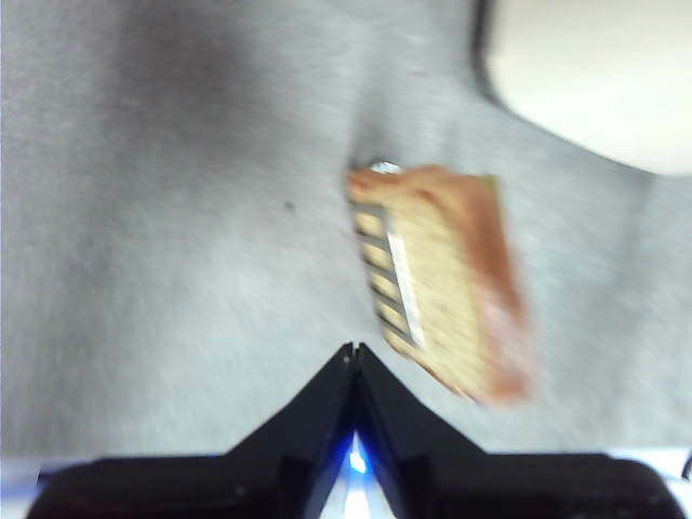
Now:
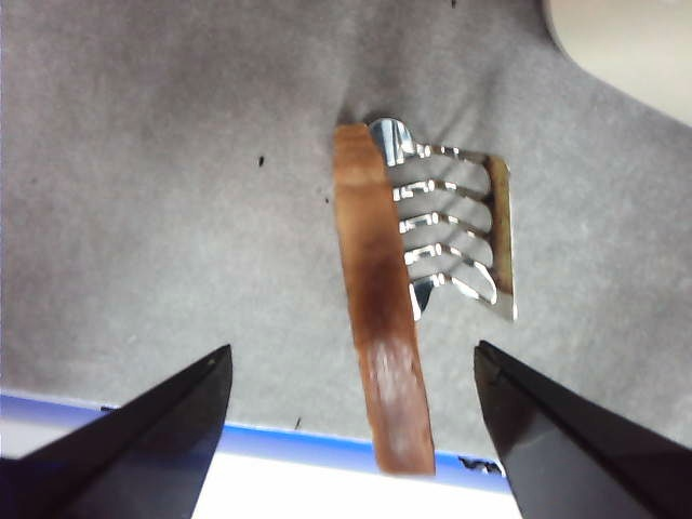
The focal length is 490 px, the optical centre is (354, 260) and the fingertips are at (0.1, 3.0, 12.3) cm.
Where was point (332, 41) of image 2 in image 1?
[337, 106]
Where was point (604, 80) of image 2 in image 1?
[533, 122]
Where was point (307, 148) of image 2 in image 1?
[325, 193]
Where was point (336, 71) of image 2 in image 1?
[342, 129]
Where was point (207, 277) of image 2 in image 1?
[249, 318]
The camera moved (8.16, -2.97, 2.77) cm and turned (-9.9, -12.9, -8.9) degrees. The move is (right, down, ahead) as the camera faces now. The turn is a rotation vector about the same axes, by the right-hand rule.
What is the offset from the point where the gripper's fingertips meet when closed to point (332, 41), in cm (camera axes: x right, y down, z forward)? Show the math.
In image 1: (337, 106)
Lens distortion: small
Without the rotation = (337, 106) rotated by (9.9, 12.9, 8.9) degrees = (485, 10)
Disparity in x = 485 − 332 = 153 px
Pixels from centre = 485 − 354 = 131 px
Depth = (focal length × move right − pixels from centre × move ahead) / disparity = (490 × 8.16 − 131 × 2.77) / 153 = (3998.4 − 362.87) / 153 = 3635.53 / 153 = 23.8 cm
Right of the camera = (x − centre x) × depth / focal length = (332 − 354) × 23.8 / 490 = -1.1 cm
Down from the camera = (y − centre y) × depth / focal length = (41 − 260) × 23.8 / 490 = -10.6 cm
Offset = (right, down, depth) − fingertips = (-1.1, -10.6, 23.8) − (0.1, 3.0, 12.3) = (-1.2, -13.6, 11.5) cm
Would the fingertips close on that exact spot? no
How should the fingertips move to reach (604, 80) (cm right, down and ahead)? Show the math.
In image 1: (533, 122)
Lens distortion: small
Without the rotation = (533, 122) rotated by (9.9, 12.9, 8.9) degrees = (722, 46)
Disparity in x = 722 − 604 = 118 px
Pixels from centre = 722 − 354 = 368 px
Depth = (focal length × move right − pixels from centre × move ahead) / disparity = (490 × 8.16 − 368 × 2.77) / 118 = (3998.4 − 1019.36) / 118 = 2979.04 / 118 = 25.2 cm
Right of the camera = (x − centre x) × depth / focal length = (604 − 354) × 25.2 / 490 = 12.9 cm
Down from the camera = (y − centre y) × depth / focal length = (80 − 260) × 25.2 / 490 = -9.3 cm
Offset = (right, down, depth) − fingertips = (12.9, -9.3, 25.2) − (0.1, 3.0, 12.3) = (12.8, -12.3, 12.9) cm
Would the fingertips close on that exact spot? no
